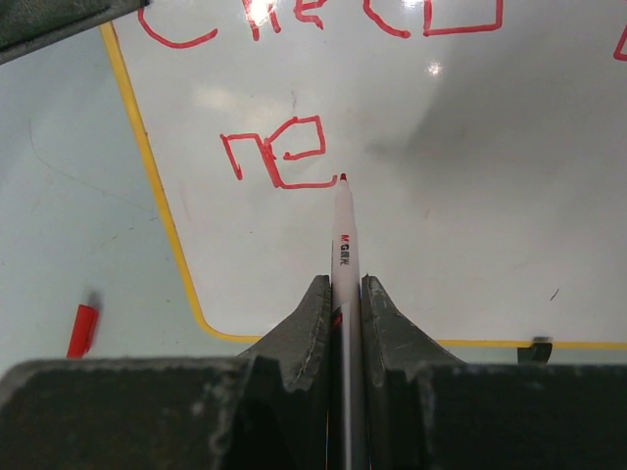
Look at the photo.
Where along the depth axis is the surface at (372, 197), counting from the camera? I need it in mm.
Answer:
231
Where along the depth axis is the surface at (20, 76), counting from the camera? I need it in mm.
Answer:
380
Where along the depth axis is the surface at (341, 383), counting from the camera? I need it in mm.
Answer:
98
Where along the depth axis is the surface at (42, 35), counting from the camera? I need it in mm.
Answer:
179
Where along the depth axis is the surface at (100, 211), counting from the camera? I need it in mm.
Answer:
360
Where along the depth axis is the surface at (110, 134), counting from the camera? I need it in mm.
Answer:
368
